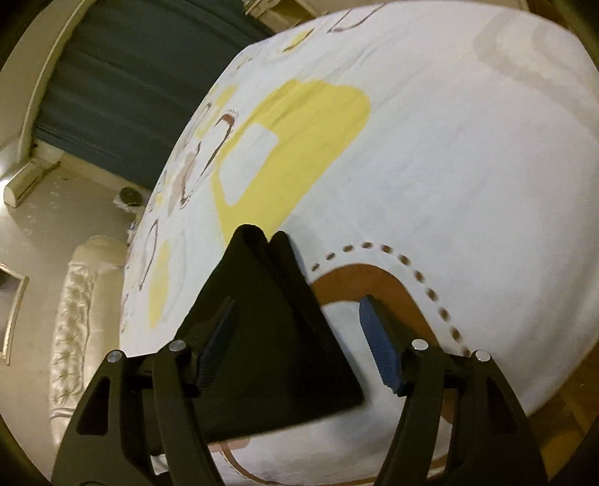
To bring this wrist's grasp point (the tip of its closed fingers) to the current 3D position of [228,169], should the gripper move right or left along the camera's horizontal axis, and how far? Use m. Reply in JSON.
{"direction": "left", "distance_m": 0.094}

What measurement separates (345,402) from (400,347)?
0.053 meters

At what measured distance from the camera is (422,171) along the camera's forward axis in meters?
0.105

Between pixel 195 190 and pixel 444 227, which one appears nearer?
pixel 444 227

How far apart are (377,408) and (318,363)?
42mm

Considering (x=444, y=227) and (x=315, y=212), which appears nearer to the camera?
(x=444, y=227)

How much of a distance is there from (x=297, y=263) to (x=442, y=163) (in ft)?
0.344

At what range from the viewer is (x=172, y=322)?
28.7cm

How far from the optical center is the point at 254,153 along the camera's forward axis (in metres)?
0.240

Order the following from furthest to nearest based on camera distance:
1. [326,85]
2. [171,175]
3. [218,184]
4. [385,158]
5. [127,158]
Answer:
[127,158] → [171,175] → [218,184] → [326,85] → [385,158]

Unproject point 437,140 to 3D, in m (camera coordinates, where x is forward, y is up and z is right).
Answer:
(0.101, 0.055, 0.075)

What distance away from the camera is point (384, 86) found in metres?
0.138

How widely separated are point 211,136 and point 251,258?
371 millimetres

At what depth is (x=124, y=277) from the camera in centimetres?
145.1

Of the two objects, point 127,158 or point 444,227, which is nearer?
point 444,227

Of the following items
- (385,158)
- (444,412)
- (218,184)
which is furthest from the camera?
(218,184)

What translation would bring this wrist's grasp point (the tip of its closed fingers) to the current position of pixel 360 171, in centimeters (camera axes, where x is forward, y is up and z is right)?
(0.5, 8.0, 3.6)

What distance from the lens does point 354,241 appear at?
12.3cm

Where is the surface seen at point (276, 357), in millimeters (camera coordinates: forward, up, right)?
(130, -71, -15)

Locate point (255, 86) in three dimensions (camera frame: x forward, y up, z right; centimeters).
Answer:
(32.1, 26.2, -7.4)

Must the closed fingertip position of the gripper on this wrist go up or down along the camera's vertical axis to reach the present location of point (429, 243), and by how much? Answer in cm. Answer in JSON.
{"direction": "up", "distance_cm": 3.6}

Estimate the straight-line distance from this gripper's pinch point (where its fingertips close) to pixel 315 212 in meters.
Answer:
0.060

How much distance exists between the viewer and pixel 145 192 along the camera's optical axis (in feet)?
8.272

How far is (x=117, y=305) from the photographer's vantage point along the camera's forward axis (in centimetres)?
125.5

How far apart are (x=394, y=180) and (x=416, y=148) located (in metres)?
0.023

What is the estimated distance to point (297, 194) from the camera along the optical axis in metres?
0.168

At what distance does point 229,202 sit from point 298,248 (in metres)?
0.132
